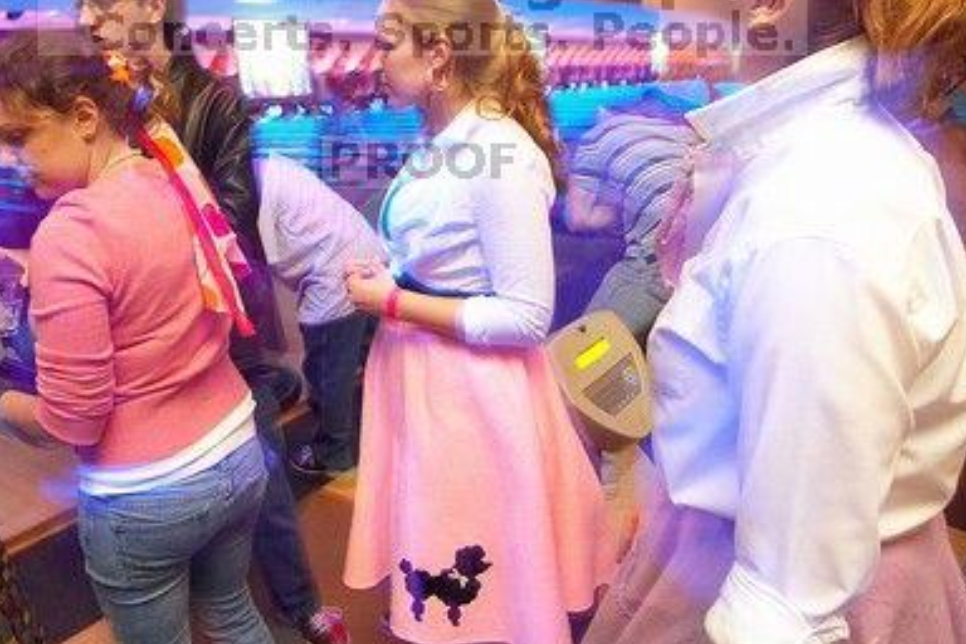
For this photo, is the white long-sleeve shirt at (811,353) or the pink cardigan at (127,325) closer to the camera?
the white long-sleeve shirt
